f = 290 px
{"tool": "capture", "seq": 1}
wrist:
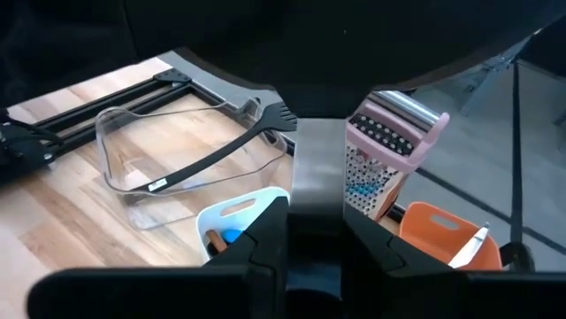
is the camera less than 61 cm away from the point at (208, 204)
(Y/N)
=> Y
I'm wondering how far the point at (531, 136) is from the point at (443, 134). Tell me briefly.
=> Somewhere around 107.3 cm.
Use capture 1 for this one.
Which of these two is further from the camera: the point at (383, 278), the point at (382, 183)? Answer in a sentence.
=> That would be the point at (382, 183).
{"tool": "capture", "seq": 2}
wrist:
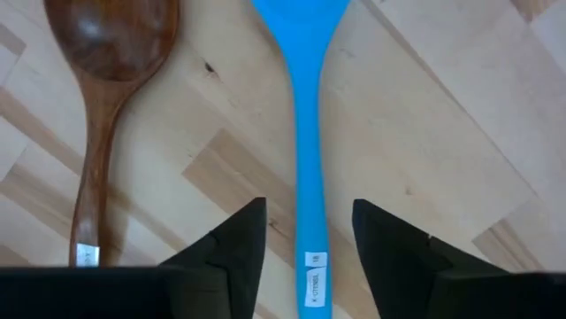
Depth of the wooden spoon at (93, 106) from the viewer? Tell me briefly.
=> 14.4 cm or so.
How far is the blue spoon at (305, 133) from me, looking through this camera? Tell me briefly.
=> Looks like 14.2 cm.
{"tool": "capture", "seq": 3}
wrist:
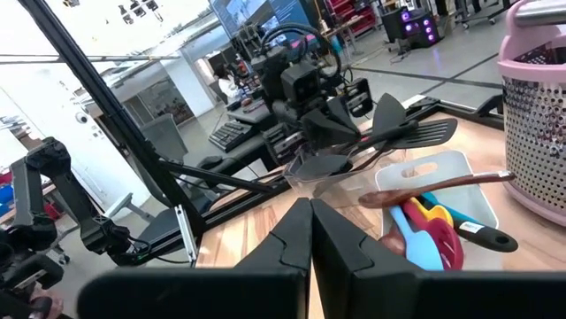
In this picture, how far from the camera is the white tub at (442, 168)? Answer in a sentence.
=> It's roughly 45.8 cm from the lens.
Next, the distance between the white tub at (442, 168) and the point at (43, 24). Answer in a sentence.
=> I'd say 83.1 cm.
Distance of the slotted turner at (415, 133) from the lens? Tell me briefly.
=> Close to 48.1 cm.
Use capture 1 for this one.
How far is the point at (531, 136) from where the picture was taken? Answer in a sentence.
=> Its depth is about 275.3 cm.
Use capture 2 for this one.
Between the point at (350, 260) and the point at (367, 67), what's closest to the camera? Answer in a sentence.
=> Pretty sure it's the point at (367, 67).
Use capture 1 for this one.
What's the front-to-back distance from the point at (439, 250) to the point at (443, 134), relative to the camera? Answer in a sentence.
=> My estimate is 194.7 cm.
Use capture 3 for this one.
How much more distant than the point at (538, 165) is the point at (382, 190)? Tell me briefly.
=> Close to 14.4 cm.
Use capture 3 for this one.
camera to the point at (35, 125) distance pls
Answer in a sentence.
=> It's about 357.6 cm away.
